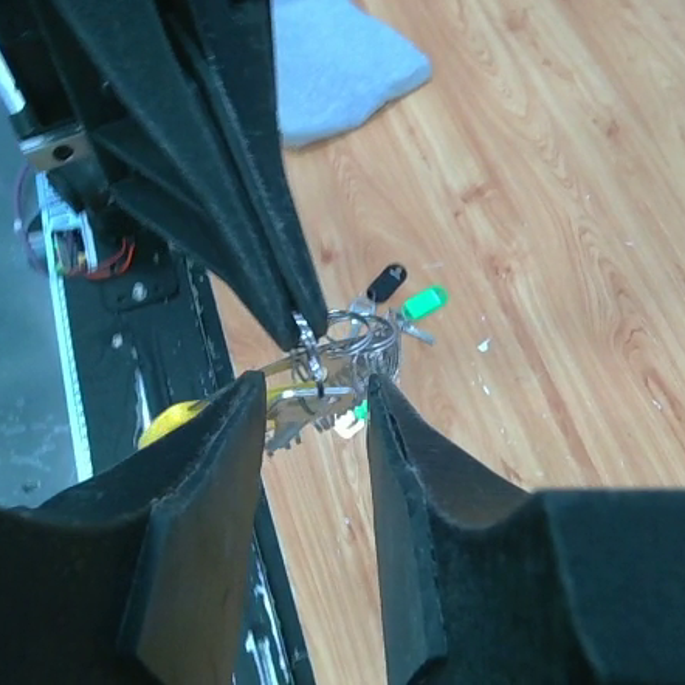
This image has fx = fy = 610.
to line up with the gripper, the green-tagged key @ (433,298) should go in the frame to the left.
Direction to move the gripper sideways, toward the black-tagged key @ (392,278): right.
